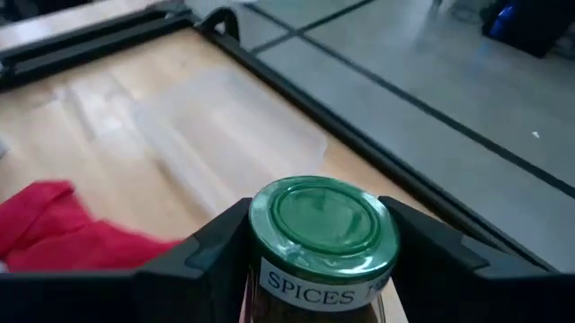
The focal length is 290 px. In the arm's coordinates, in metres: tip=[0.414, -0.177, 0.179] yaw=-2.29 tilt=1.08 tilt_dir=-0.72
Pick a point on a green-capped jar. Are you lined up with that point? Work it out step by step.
Green-capped jar: at (326, 236)
Spot straight below the gripper: (316, 211)
Error right in the picture ~ 0.001 m
Error up in the picture ~ -0.018 m
Picture right, in the arm's axes = (cos(yaw), sin(yaw)) = (cos(-2.29), sin(-2.29)) = (-0.659, -0.752)
Picture up, in the arm's axes = (-sin(yaw), cos(yaw)) = (0.752, -0.659)
Move = error right * picture right + error up * picture up = 0.001 * (-0.659, -0.752) + (-0.018) * (0.752, -0.659) = (-0.014, 0.011) m
Goal = tip + move = (0.414, -0.177) + (-0.014, 0.011) = (0.400, -0.166) m
Length of the move = sqrt((-0.014)**2 + 0.011**2) = 0.018 m
Lined up (within 0.02 m)? 0.018 < 0.02, so yes
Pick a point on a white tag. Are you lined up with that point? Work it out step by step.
White tag: at (314, 296)
Spot straight below the gripper: (316, 211)
Error right in the picture ~ -0.003 m
Error up in the picture ~ -0.033 m
Picture right, in the arm's axes = (cos(yaw), sin(yaw)) = (cos(-2.29), sin(-2.29)) = (-0.659, -0.752)
Picture up, in the arm's axes = (-sin(yaw), cos(yaw)) = (0.752, -0.659)
Move = error right * picture right + error up * picture up = -0.003 * (-0.659, -0.752) + (-0.033) * (0.752, -0.659) = (-0.023, 0.024) m
Goal = tip + move = (0.414, -0.177) + (-0.023, 0.024) = (0.391, -0.153) m
Length of the move = sqrt((-0.023)**2 + 0.024**2) = 0.033 m
Lined up (within 0.02 m)? 0.033 >= 0.02, so no
